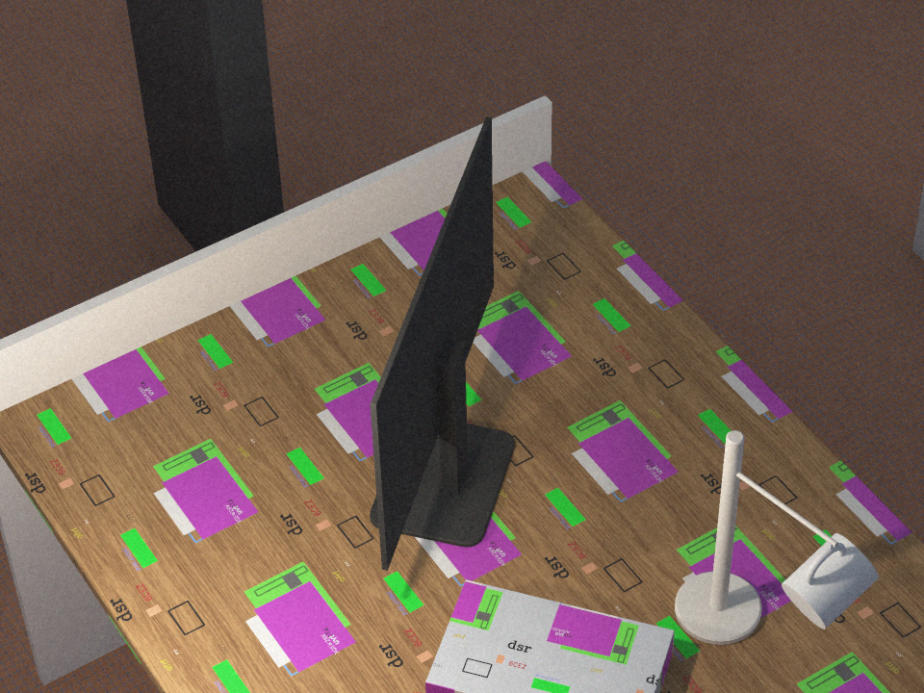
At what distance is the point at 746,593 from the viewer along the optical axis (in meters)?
3.320

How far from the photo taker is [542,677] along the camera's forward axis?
3.184m

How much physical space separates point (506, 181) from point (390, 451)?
93.8 centimetres

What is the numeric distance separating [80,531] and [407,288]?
66.7 centimetres

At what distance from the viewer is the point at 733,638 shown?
327.1 centimetres

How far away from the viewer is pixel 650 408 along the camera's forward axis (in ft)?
11.722

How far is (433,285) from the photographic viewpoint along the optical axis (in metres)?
3.150

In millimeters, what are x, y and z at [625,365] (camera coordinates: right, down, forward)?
(249, 29, 3633)

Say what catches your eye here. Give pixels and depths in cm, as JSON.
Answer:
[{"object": "monitor", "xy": [437, 387], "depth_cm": 328.9}]

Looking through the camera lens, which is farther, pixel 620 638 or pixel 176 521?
pixel 176 521

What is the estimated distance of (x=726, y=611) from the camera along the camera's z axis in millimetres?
3300

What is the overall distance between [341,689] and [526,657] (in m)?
0.258

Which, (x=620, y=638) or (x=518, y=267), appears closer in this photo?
(x=620, y=638)

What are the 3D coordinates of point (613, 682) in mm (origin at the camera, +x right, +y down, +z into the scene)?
(202, 448, 3175)

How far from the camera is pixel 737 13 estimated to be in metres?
5.263

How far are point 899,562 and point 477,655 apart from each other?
628 mm

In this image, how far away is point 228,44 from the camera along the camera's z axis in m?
4.192

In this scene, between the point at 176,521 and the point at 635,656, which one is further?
the point at 176,521
